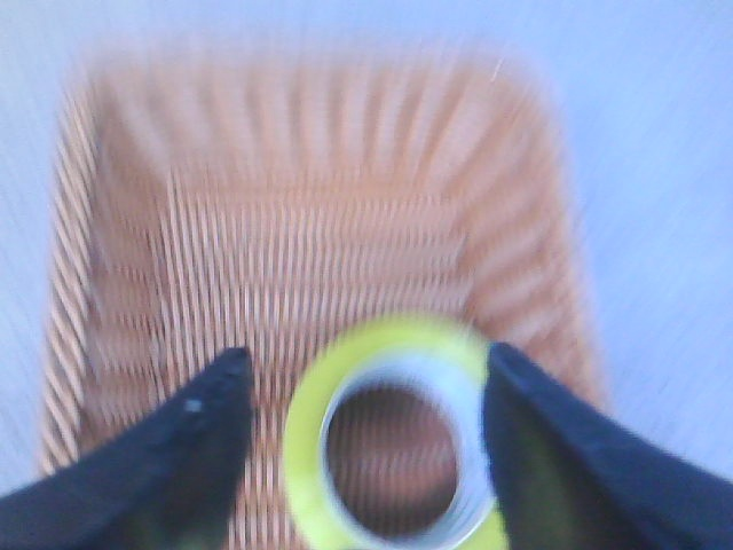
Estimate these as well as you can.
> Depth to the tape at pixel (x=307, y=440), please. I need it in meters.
0.238 meters
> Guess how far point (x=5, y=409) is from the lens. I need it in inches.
10.8 inches
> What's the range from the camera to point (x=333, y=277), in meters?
0.311 meters
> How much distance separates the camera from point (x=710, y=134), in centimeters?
40.7 centimeters
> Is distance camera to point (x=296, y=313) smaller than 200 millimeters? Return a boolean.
false
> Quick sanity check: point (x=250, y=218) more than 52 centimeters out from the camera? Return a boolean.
false
